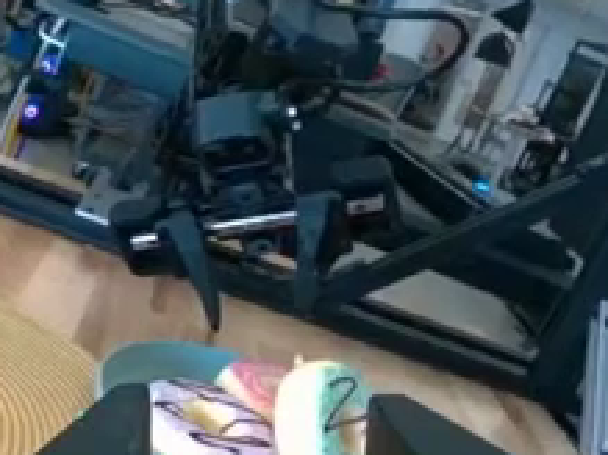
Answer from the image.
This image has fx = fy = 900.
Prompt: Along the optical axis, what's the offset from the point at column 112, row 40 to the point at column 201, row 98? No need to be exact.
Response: Approx. -11 centimeters

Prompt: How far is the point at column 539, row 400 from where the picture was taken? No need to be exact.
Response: Approx. 77 centimeters

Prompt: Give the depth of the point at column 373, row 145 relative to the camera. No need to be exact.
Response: Approx. 60 centimeters

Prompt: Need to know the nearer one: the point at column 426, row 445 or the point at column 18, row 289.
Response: The point at column 426, row 445

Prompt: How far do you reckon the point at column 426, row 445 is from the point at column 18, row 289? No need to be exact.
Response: Approx. 51 centimeters

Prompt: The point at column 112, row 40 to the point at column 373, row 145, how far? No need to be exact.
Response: Approx. 23 centimeters

